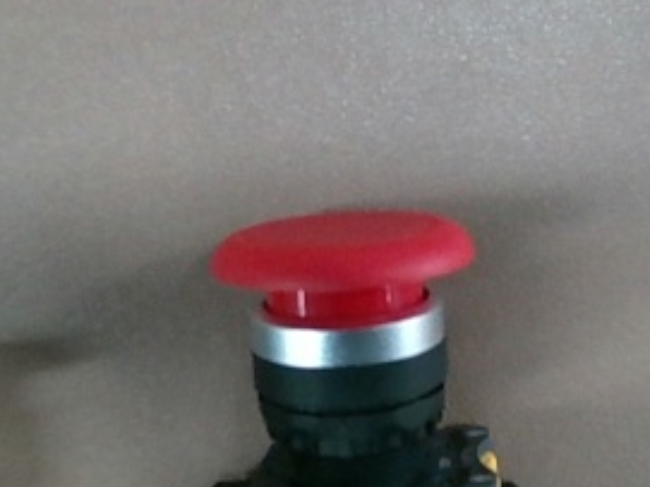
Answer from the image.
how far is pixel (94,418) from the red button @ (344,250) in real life 6.1cm
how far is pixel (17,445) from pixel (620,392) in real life 10.4cm
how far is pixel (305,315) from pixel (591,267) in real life 5.2cm
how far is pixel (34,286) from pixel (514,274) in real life 8.2cm
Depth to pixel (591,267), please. 15.6cm
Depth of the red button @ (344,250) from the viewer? 13.3cm
